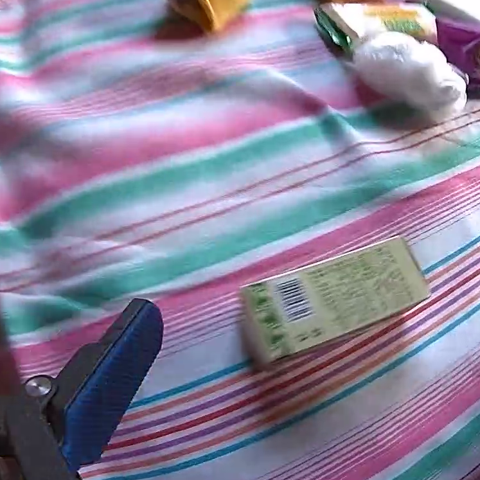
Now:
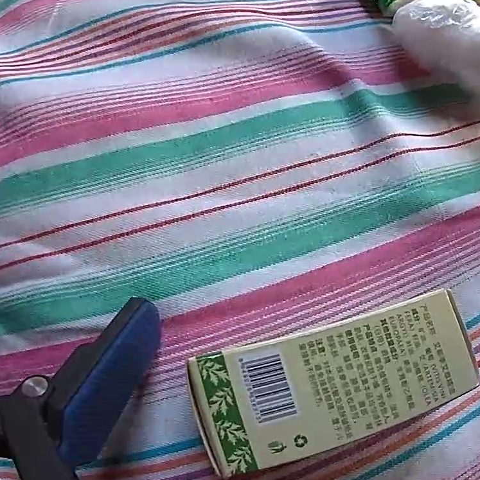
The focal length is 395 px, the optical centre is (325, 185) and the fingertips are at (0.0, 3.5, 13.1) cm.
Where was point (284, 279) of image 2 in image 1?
[292, 247]
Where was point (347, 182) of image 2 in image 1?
[328, 180]
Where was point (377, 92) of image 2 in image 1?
[345, 114]
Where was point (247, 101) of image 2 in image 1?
[253, 129]
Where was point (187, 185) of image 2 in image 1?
[218, 189]
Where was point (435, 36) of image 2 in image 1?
[385, 69]
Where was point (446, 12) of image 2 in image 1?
[391, 49]
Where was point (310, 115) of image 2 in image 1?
[298, 135]
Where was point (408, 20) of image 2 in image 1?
[364, 58]
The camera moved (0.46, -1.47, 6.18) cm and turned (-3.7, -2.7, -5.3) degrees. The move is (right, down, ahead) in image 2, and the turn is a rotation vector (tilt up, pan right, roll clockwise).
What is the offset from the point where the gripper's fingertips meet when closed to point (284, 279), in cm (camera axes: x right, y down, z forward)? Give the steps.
In image 1: (292, 247)
Lens distortion: small
Without the rotation = (292, 247) rotated by (3.7, 2.7, 5.3) degrees = (306, 219)
Shift in y = 219 - 279 = -60 px
Pixels from centre = 219 - 185 = 34 px
Depth = (focal length * move down - pixels from centre * move ahead) / shift = (395 * (-1.47) - 34 * 6.18) / (-60) = (-580.65 - 210.12) / (-60) = -790.77 / (-60) = 13.2 cm
Right of the camera = (x - centre x) * depth / focal length = (284 - 325) * 13.2 / 395 = -1.4 cm
Down from the camera = (y - centre y) * depth / focal length = (279 - 185) * 13.2 / 395 = 3.1 cm
Offset = (right, down, depth) - fingertips = (-1.4, 3.1, 13.2) - (0.0, 3.5, 13.1) = (-1.4, -0.4, 0.1) cm
Would the fingertips close on that exact spot? yes
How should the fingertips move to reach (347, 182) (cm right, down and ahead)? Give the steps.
In image 1: (328, 180)
Lens distortion: small
Without the rotation = (328, 180) rotated by (3.7, 2.7, 5.3) degrees = (348, 156)
Shift in y = 156 - 182 = -26 px
Pixels from centre = 156 - 185 = -29 px
Depth = (focal length * move down - pixels from centre * move ahead) / shift = (395 * (-1.47) - (-29) * 6.18) / (-26) = (-580.65 - (-179.22)) / (-26) = -401.43 / (-26) = 15.4 cm
Right of the camera = (x - centre x) * depth / focal length = (347 - 325) * 15.4 / 395 = 0.9 cm
Down from the camera = (y - centre y) * depth / focal length = (182 - 185) * 15.4 / 395 = -0.1 cm
Offset = (right, down, depth) - fingertips = (0.9, -0.1, 15.4) - (0.0, 3.5, 13.1) = (0.9, -3.6, 2.3) cm
Would the fingertips close on that exact spot? no
